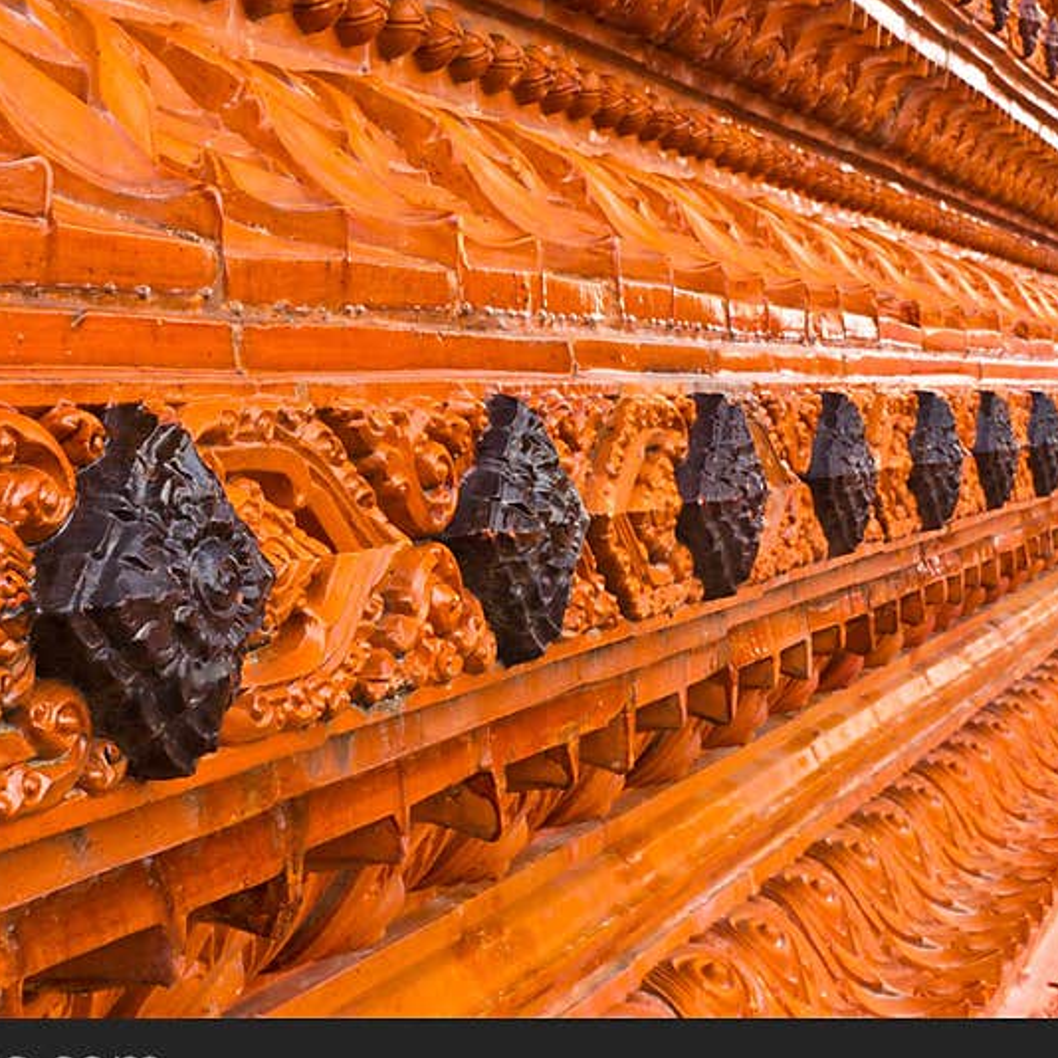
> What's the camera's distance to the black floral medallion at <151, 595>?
about 1.416 m
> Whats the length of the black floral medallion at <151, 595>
about 0.200 m
